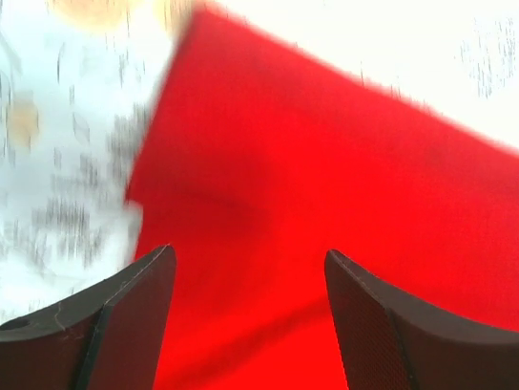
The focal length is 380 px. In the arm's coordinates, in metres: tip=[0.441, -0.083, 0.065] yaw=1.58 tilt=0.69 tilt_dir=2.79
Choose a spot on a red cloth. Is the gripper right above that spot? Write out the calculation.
Red cloth: at (273, 162)
Where the gripper would land: (222, 225)
Offset right in the picture ≈ 0.028 m
Offset up in the picture ≈ 0.032 m
Picture right, in the arm's axes = (cos(yaw), sin(yaw)) = (cos(1.58), sin(1.58)) = (-0.009, 1.000)
Picture up, in the arm's axes = (-sin(yaw), cos(yaw)) = (-1.000, -0.009)
Move = offset right × picture right + offset up × picture up = 0.028 × (-0.009, 1.000) + 0.032 × (-1.000, -0.009) = (-0.032, 0.028) m
Target = tip + move = (0.441, -0.083) + (-0.032, 0.028) = (0.409, -0.055) m
Length of the move = √((-0.032)² + 0.028²) = 0.043 m
Lined up (within 0.02 m)? 0.043 ≥ 0.02, so no
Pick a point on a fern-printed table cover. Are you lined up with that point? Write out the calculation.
Fern-printed table cover: at (61, 59)
Where the gripper would land: (222, 225)
Offset right in the picture ≈ -0.068 m
Offset up in the picture ≈ 0.079 m
Picture right, in the arm's axes = (cos(yaw), sin(yaw)) = (cos(1.58), sin(1.58)) = (-0.009, 1.000)
Picture up, in the arm's axes = (-sin(yaw), cos(yaw)) = (-1.000, -0.009)
Move = offset right × picture right + offset up × picture up = -0.068 × (-0.009, 1.000) + 0.079 × (-1.000, -0.009) = (-0.078, -0.069) m
Target = tip + move = (0.441, -0.083) + (-0.078, -0.069) = (0.363, -0.152) m
Length of the move = √((-0.078)² + (-0.069)²) = 0.104 m
Lined up (within 0.02 m)? 0.104 ≥ 0.02, so no
